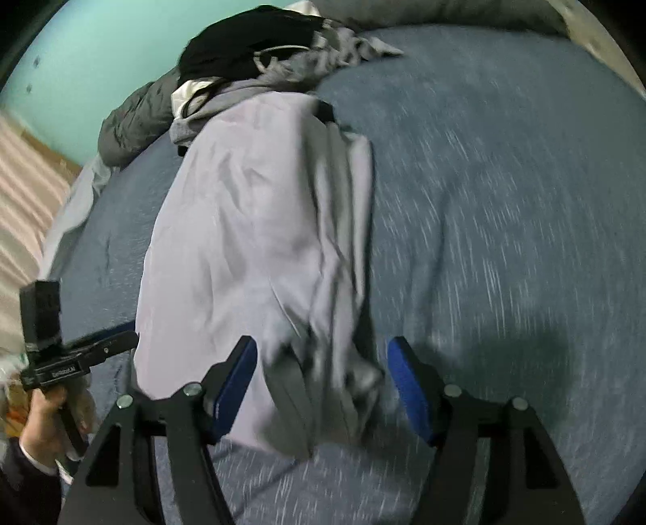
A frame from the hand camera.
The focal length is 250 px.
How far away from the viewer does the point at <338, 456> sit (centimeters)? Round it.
Close to 13 cm.
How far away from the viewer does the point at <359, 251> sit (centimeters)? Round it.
Close to 18 cm.
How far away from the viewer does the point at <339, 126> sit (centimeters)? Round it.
Close to 26 cm.
